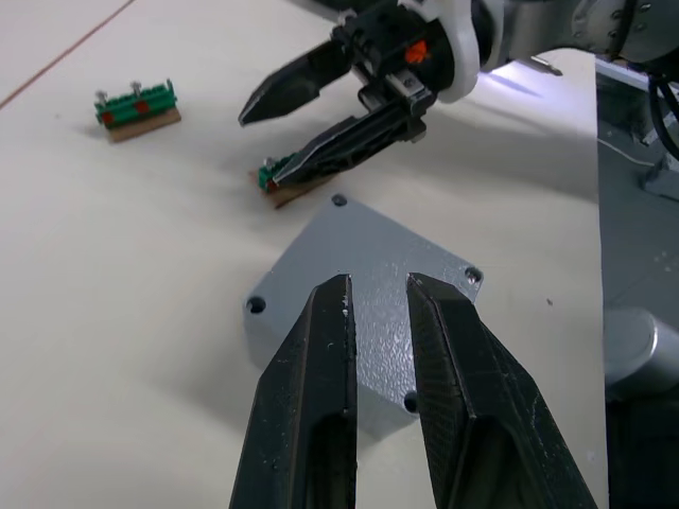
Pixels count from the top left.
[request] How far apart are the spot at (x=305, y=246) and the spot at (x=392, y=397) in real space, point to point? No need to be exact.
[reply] 70 millimeters.
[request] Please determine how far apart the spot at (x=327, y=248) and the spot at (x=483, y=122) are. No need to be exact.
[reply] 207 millimeters.
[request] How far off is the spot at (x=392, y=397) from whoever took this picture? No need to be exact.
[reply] 147 millimeters.
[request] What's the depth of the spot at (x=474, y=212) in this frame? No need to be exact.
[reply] 268 millimeters.
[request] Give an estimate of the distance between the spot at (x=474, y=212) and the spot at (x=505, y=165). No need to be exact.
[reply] 58 millimeters.
